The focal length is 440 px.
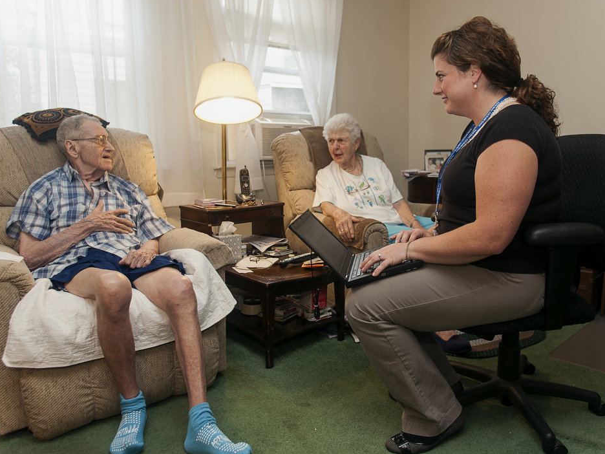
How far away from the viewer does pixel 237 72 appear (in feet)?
7.92

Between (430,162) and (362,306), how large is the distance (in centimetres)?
249

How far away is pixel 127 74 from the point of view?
2.43 metres

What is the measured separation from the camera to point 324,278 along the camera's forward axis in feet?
6.60

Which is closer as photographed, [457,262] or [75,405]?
[457,262]

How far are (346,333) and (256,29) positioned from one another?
199 centimetres

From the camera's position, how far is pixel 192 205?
2.46 metres

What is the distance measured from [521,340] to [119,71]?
8.07ft

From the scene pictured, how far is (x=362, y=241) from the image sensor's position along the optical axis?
6.84 feet

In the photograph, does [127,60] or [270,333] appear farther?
[127,60]

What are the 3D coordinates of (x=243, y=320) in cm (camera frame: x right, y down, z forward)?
(-29, 46, 219)

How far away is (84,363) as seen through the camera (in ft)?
4.74

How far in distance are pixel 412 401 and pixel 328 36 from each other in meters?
2.74

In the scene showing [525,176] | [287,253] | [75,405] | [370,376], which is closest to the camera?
[525,176]

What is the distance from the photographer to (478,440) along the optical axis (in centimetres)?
134

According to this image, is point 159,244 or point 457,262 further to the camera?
point 159,244

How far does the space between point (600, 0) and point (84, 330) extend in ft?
10.7

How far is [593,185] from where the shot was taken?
134 centimetres

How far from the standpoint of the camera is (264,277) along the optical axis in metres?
1.91

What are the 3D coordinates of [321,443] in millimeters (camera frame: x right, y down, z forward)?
(60, 666, 1370)

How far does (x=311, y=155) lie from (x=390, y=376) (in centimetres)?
166

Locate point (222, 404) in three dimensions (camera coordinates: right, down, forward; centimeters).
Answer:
(-28, 63, 161)

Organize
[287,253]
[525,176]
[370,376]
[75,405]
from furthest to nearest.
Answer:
[287,253] → [370,376] → [75,405] → [525,176]
